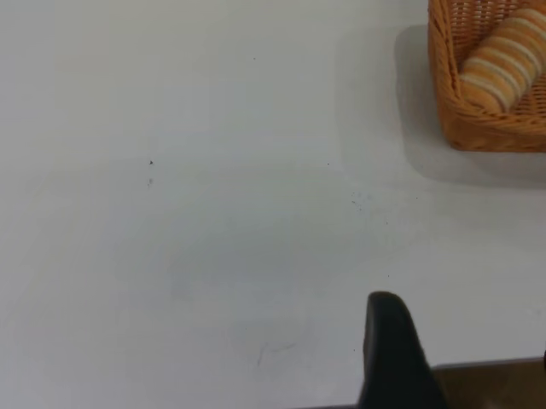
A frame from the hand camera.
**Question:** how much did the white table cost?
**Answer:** can't tell from a photo

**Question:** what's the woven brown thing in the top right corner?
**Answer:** a wicker basket

**Question:** If I'm looking through this camera, how far away is the bread @ 504,59? Measure in cm.
**Answer:** 48.6

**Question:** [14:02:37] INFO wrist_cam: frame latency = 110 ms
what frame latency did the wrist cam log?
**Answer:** the logged frame latency was 110 ms.

**Question:** Which of these is closer to the viewer: the point at 247,291 or the point at 345,74?
**Answer:** point at 247,291

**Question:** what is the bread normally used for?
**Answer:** eating, like in sandwiches

